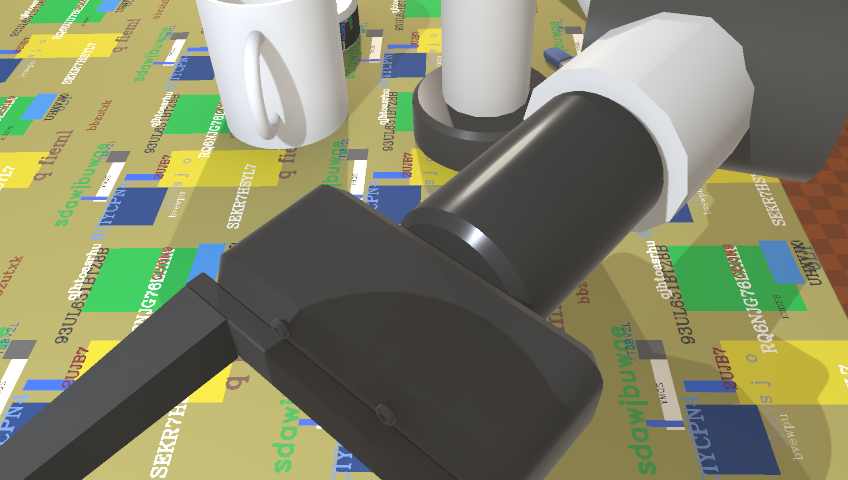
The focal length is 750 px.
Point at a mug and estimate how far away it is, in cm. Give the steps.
Location: (286, 69)
Endpoints: (215, 77), (343, 62)
Span in the image = sqrt((343 - 215)^2 + (77 - 62)^2) = 129 px
Real span ≈ 8.7 cm
Distance = focal length * real span / span in the image = 750 * 8.7 / 129 = 50.6 cm
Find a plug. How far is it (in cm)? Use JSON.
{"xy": [557, 57], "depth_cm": 59.2}
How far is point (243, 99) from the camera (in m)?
0.507
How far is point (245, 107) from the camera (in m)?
0.511
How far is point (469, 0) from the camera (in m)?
0.438
